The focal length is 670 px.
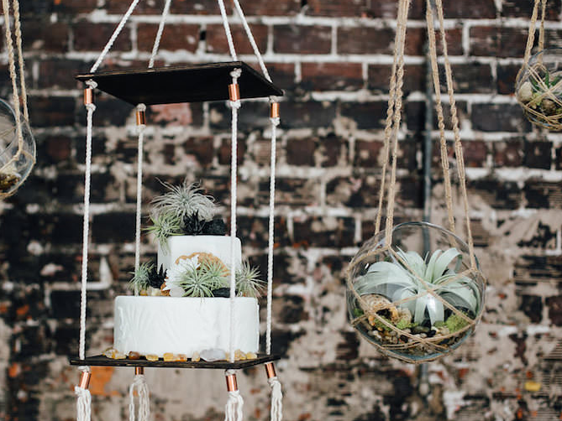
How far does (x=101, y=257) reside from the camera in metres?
1.56

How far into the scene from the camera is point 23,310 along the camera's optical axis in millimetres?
1556

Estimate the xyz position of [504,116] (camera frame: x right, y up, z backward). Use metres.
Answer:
(0.53, 0.22, -1.63)

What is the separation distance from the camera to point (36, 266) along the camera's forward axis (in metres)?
1.57

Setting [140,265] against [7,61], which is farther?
[7,61]

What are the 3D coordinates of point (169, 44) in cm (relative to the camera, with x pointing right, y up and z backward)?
(-27, 39, -160)

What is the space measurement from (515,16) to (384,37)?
32 cm

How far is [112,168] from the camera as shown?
5.20ft

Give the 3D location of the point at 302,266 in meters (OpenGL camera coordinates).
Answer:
(0.05, -0.13, -1.58)

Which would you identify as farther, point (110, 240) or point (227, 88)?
point (110, 240)

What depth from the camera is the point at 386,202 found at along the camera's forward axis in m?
1.56

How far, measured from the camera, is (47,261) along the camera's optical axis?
1568 mm

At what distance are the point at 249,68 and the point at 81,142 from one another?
0.72 m

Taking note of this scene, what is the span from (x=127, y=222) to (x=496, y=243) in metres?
0.87

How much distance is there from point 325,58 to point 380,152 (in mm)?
259

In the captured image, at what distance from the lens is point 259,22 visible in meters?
1.61

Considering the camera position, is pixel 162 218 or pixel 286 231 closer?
pixel 162 218

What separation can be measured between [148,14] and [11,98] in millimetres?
385

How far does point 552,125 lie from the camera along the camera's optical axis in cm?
131

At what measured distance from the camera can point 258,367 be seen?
1.55 meters

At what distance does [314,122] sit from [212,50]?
0.97ft
